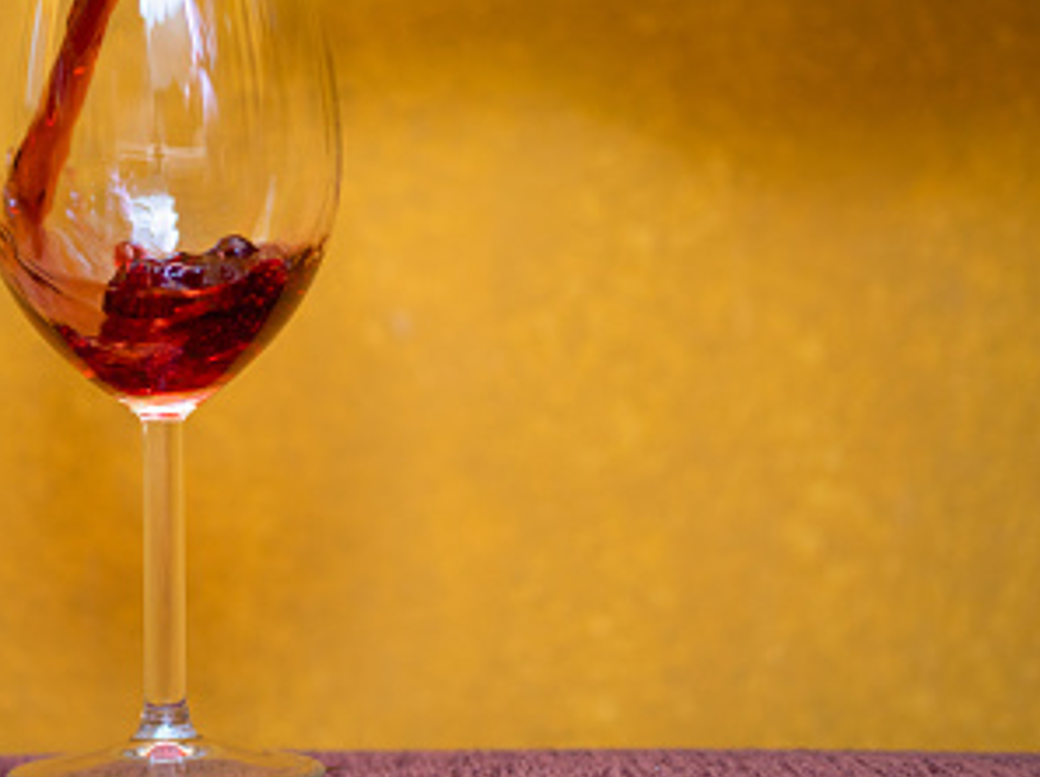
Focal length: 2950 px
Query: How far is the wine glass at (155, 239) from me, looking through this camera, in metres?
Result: 0.609 m
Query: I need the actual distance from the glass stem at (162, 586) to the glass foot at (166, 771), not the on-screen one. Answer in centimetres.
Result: 4.3 cm
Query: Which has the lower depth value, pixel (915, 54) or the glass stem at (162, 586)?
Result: the glass stem at (162, 586)
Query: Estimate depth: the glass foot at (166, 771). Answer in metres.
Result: 0.612 m
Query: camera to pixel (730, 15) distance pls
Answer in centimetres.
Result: 76.5 cm
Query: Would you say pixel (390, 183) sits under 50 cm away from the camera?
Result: no
